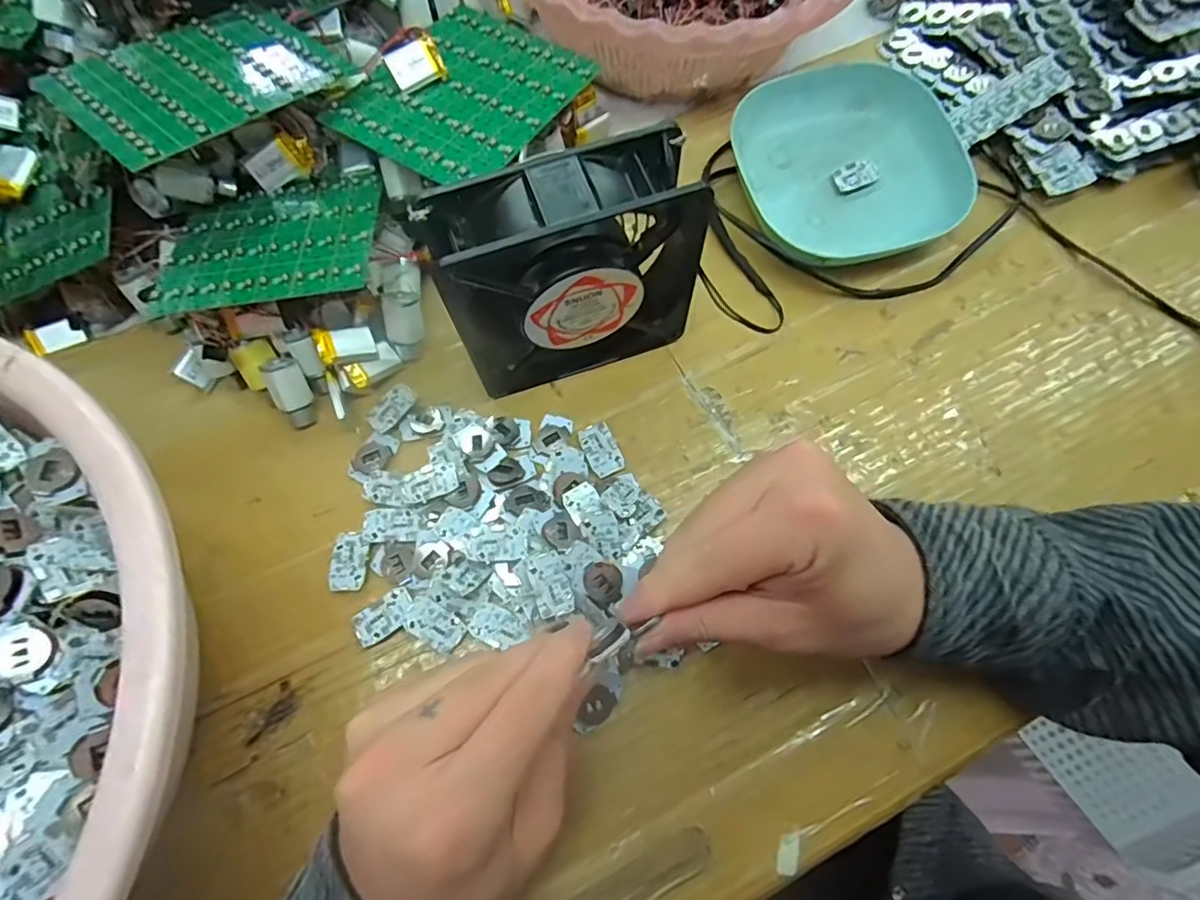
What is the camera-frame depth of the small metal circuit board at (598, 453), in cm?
31.2
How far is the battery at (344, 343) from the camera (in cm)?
30.9
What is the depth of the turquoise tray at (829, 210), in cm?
36.0
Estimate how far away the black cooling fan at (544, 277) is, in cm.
27.8
